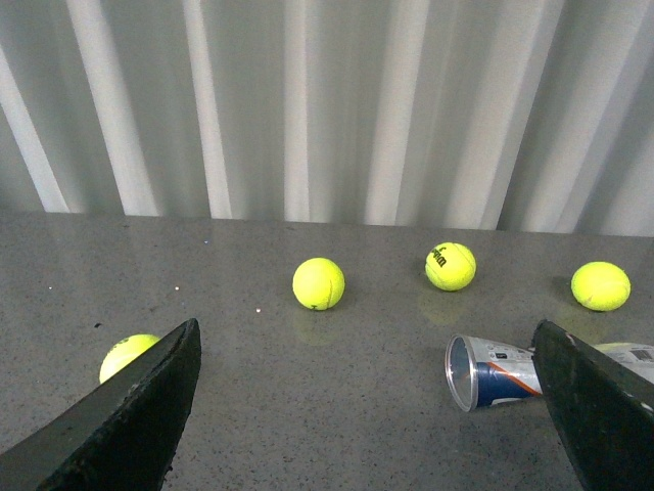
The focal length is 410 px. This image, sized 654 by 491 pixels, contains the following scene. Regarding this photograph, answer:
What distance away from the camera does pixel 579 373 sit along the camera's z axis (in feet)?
0.275

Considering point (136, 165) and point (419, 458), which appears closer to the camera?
point (419, 458)

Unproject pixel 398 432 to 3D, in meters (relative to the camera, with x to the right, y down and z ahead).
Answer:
(0.068, 0.171, 0.386)

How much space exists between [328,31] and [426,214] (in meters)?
0.353

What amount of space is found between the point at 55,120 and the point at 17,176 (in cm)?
14.2

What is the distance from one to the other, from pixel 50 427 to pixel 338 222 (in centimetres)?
70.5

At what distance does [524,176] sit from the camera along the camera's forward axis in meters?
0.719

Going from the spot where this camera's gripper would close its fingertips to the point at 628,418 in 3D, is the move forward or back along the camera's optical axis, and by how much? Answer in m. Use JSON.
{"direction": "back", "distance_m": 0.029}

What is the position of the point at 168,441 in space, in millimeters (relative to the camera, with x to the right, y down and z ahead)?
(-33, 40, 85)

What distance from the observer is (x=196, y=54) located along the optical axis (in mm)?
588

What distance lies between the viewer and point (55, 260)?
0.610 meters

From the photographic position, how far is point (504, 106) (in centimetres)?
62.9

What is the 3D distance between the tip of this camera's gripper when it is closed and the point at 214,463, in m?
0.317

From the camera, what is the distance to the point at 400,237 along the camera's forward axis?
72.0 centimetres

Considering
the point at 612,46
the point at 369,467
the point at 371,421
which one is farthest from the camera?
the point at 612,46

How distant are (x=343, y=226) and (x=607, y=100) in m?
0.456

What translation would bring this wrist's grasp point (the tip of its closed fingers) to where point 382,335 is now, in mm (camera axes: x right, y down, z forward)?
(60, 81, 400)

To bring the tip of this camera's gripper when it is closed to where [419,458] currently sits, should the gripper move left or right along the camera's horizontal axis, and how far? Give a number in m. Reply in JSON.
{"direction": "right", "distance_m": 0.075}

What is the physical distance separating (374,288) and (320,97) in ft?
0.996

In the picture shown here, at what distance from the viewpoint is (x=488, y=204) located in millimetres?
715

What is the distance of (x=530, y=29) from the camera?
22.32 inches

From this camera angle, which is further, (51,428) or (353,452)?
(353,452)

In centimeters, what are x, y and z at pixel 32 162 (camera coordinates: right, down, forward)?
(-50.4, -15.3, 69.2)

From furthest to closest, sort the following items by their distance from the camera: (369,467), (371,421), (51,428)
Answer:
(371,421), (369,467), (51,428)

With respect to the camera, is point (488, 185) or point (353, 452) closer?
point (353, 452)

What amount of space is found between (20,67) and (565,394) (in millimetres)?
791

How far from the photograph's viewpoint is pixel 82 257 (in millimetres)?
622
